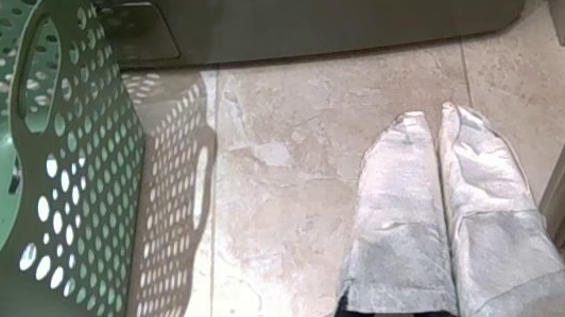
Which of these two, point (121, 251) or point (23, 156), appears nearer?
point (23, 156)

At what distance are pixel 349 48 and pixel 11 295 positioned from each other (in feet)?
1.687

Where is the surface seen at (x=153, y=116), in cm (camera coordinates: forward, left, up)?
(93.7, 16.5, 5.7)

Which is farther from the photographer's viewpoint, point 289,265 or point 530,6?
point 530,6

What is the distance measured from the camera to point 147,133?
3.041 feet

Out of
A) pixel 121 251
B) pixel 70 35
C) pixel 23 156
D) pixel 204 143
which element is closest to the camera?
pixel 23 156

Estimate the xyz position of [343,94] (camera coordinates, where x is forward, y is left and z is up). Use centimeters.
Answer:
(90.1, -8.3, 8.5)

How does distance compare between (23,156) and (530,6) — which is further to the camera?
(530,6)

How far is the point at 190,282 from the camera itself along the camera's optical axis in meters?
0.820

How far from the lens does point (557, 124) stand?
2.735 feet

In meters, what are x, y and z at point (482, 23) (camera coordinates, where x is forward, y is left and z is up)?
(0.868, -0.263, 0.177)

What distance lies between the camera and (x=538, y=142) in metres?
0.827

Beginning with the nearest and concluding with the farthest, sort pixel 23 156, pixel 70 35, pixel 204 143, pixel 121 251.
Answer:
pixel 23 156 → pixel 70 35 → pixel 121 251 → pixel 204 143

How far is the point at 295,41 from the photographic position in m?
0.886

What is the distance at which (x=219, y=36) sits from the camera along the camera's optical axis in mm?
882

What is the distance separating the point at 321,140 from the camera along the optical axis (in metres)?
0.877

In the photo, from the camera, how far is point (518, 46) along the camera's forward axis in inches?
35.18

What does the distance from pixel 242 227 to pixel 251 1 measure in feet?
0.886

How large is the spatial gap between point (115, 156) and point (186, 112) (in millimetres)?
179

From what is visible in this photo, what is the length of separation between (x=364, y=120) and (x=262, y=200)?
167mm

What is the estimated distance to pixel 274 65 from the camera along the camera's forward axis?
938mm

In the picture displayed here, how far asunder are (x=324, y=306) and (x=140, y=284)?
0.717ft

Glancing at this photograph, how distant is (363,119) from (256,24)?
179 mm
